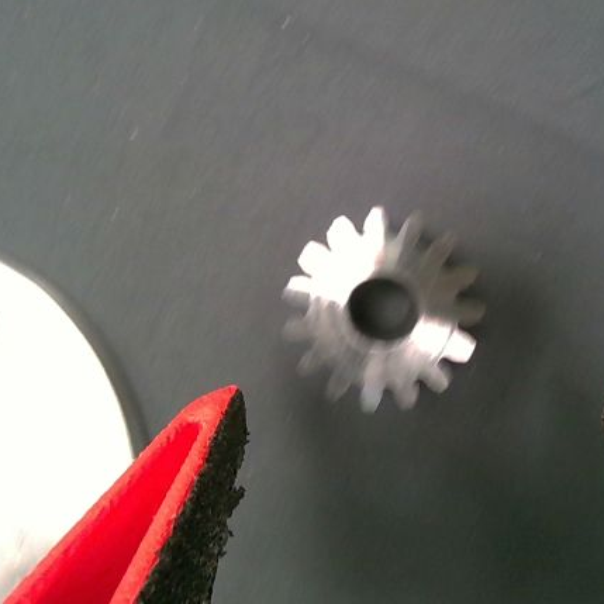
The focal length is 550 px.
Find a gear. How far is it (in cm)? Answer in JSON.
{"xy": [379, 294], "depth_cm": 13.8}
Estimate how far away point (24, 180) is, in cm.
13.6
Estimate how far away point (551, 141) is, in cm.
13.7
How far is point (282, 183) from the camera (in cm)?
13.7
